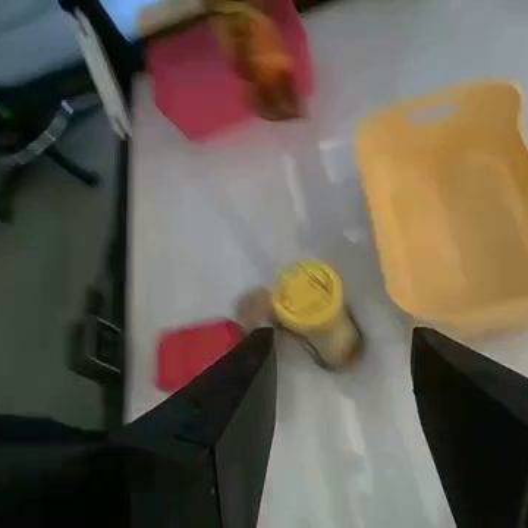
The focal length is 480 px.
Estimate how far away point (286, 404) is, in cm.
39.7
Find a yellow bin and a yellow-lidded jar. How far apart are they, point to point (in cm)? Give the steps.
Yellow bin: pixel (487, 264), depth ≈ 40.3 cm
Yellow-lidded jar: pixel (307, 298), depth ≈ 31.5 cm
Gap in the image plane ≈ 15.5 cm
Depth gap = 40.3 − 31.5 = 8.8 cm
Straight-line distance = √(gap in the image plane² + depth gap²) = √(15.5² + 8.8²) = 17.8 cm
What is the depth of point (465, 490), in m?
0.079
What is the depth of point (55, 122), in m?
2.005
